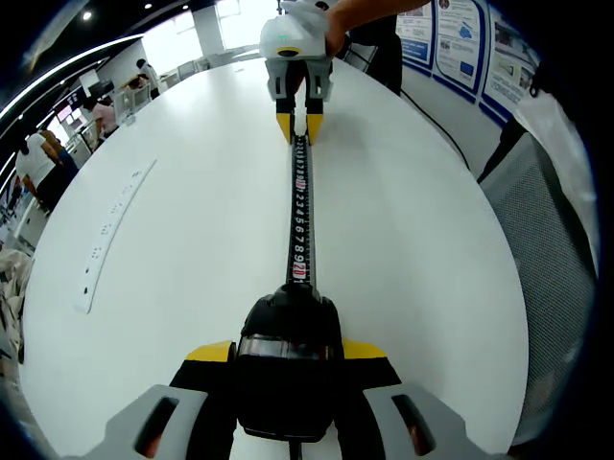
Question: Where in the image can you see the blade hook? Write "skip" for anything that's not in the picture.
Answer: skip

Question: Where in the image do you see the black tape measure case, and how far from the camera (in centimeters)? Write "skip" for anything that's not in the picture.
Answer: (290, 360), 7.1cm

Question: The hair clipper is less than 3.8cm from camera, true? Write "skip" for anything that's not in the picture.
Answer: skip

